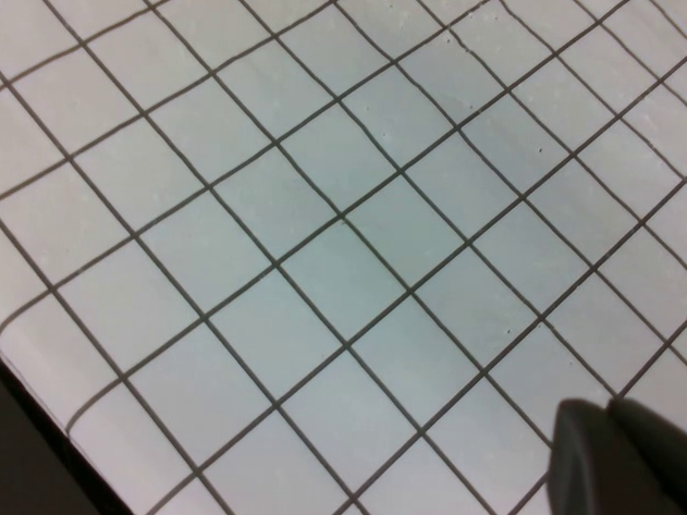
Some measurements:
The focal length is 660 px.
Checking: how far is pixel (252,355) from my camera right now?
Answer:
0.274m.
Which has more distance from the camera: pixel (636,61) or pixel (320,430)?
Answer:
Pixel (636,61).
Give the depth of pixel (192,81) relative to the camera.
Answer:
0.318m.
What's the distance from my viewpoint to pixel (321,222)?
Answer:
0.303m.
